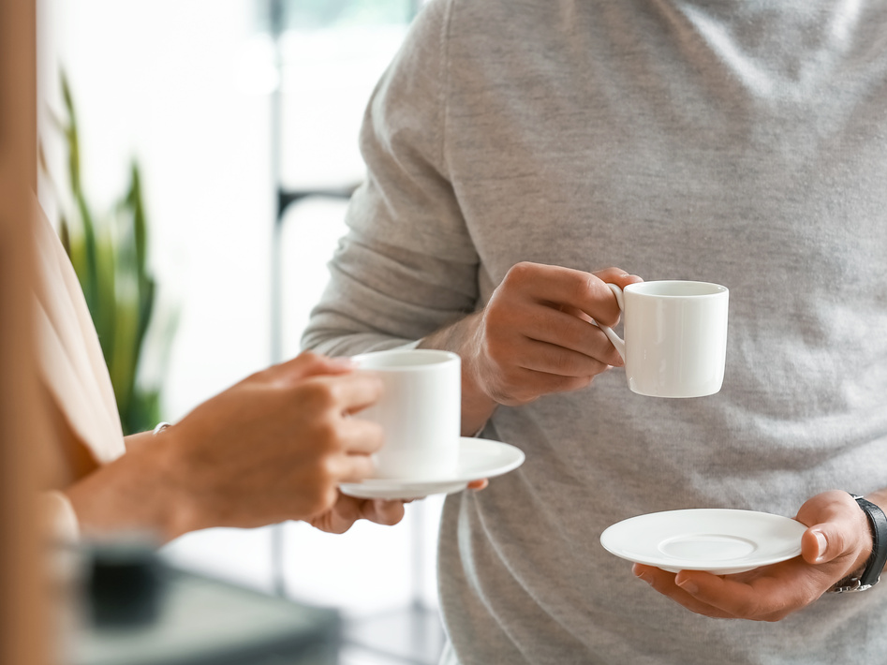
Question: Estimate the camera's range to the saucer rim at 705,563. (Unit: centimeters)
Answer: 100.7 cm

